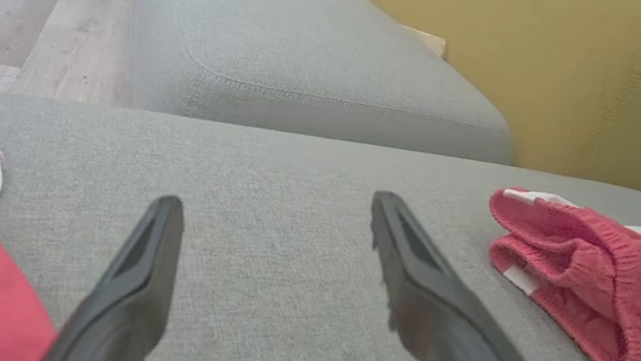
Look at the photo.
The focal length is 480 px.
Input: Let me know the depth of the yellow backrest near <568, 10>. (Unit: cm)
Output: 78
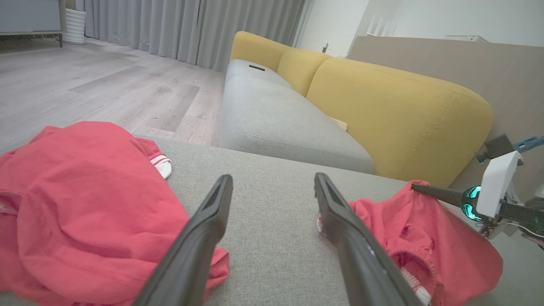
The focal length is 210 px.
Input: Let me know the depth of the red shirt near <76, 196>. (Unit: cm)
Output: 18
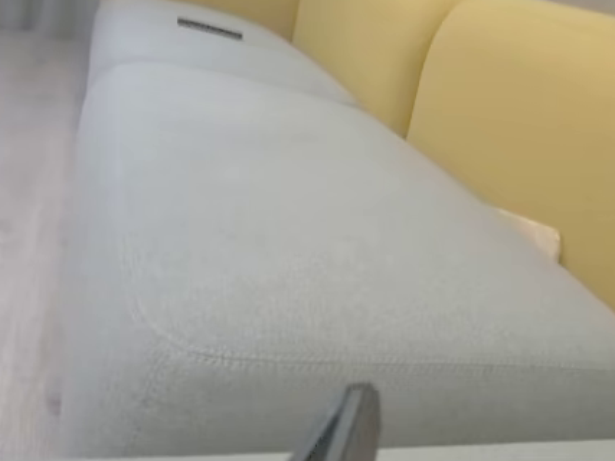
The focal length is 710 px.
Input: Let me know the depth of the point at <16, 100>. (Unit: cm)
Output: 239
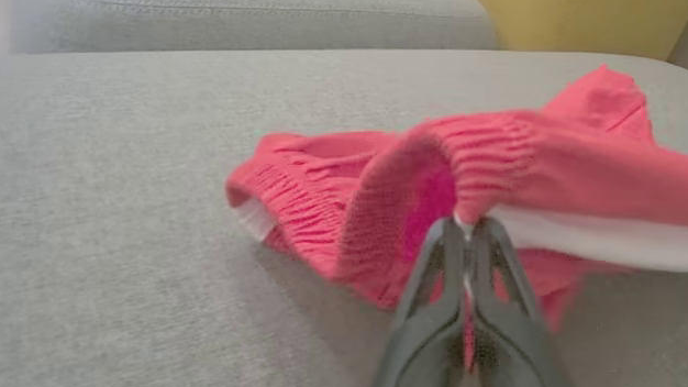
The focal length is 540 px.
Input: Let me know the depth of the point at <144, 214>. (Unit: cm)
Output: 25
